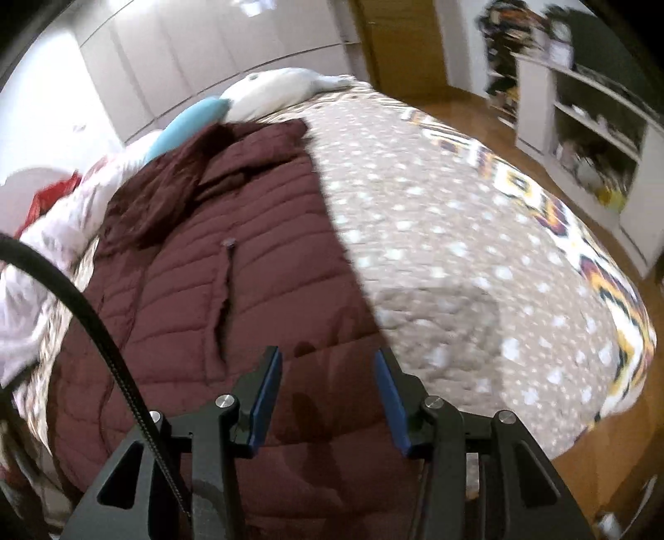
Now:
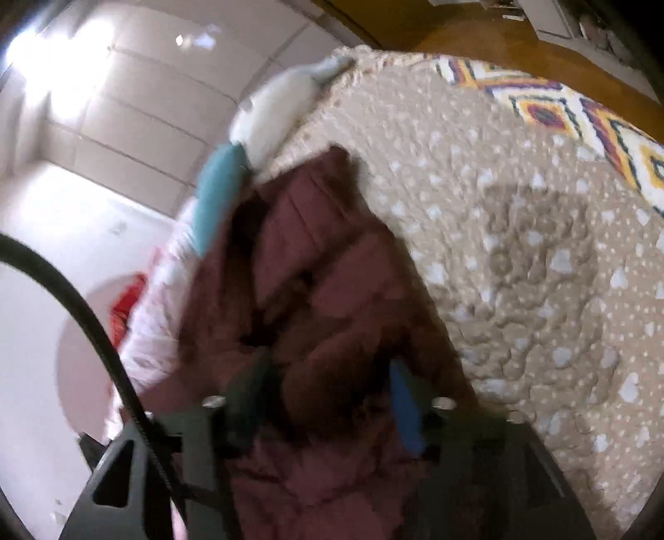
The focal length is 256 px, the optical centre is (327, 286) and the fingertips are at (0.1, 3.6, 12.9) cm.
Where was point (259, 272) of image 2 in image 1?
[214, 163]
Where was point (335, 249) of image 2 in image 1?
[278, 159]
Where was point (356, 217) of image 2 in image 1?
[299, 150]
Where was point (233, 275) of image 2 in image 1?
[195, 160]
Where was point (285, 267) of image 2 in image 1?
[237, 163]
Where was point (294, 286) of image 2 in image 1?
[234, 178]
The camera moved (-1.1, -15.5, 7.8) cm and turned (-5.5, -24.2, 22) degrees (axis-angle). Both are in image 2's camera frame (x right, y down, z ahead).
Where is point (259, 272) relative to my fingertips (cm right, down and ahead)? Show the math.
Same point in image 1: (214, 163)
Lens distortion: too large to triangulate
Depth by eye ≈ 31.0 cm
Right of the camera ≈ -8.5 cm
Down from the camera ≈ -1.7 cm
From the fingertips = (right, down, depth) - fingertips = (-8.5, -1.7, 31.0) - (0.1, 3.6, 12.9) = (-8.6, -5.3, 18.1) cm
Between the fingers? no
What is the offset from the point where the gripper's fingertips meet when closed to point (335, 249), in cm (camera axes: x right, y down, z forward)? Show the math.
Same point in image 1: (278, 159)
Lens distortion: too large to triangulate
Depth by eye ≈ 24.0 cm
Right of the camera = (x - centre x) × depth / focal length = (335 - 327) × 24.0 / 256 = 0.8 cm
Down from the camera = (y - centre y) × depth / focal length = (249 - 286) × 24.0 / 256 = -3.5 cm
From the fingertips = (right, down, depth) - fingertips = (0.8, -3.5, 24.0) - (0.1, 3.6, 12.9) = (0.7, -7.1, 11.1) cm
Between the fingers? no
